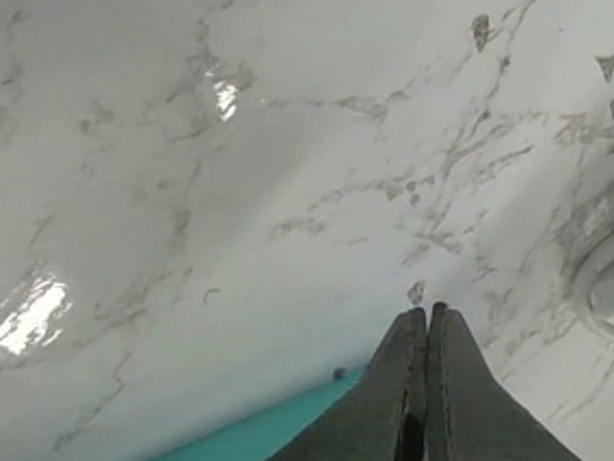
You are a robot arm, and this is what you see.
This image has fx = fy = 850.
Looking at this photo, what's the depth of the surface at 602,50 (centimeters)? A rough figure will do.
25 cm

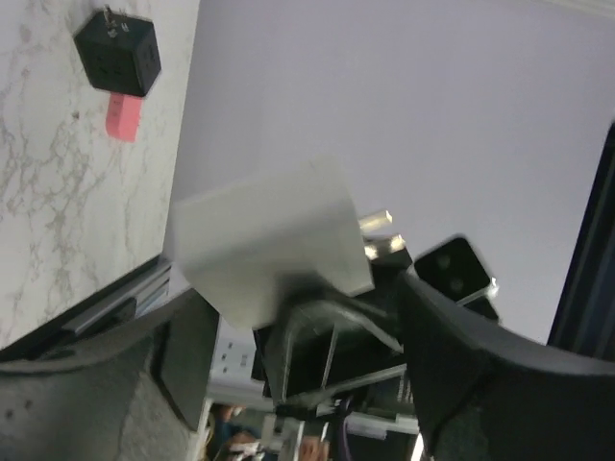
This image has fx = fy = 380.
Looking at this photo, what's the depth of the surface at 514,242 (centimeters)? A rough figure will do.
90 cm

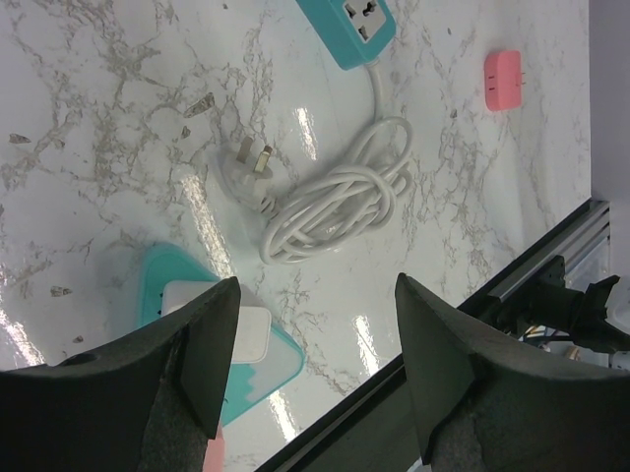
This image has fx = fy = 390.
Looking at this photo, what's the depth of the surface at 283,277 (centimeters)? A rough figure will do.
33 cm

